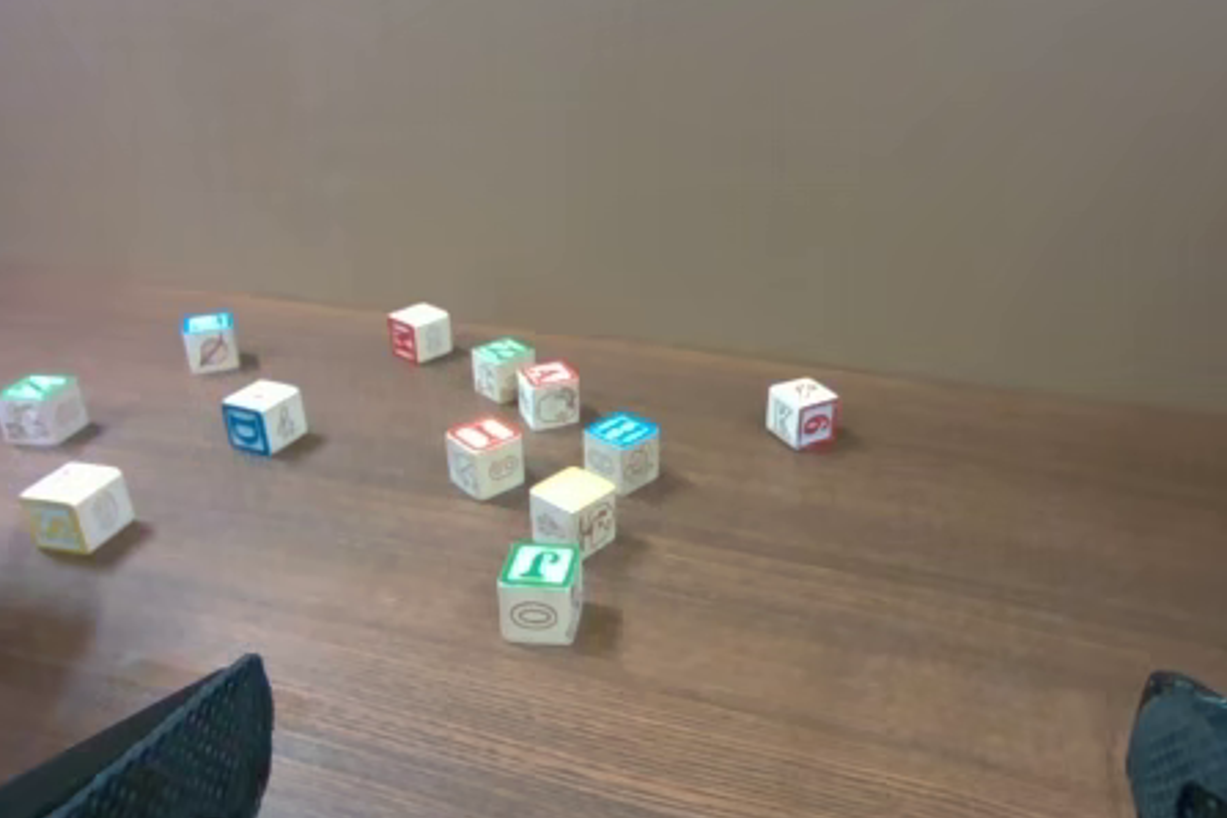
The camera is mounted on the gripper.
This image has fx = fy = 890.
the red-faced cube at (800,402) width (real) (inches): 1.6
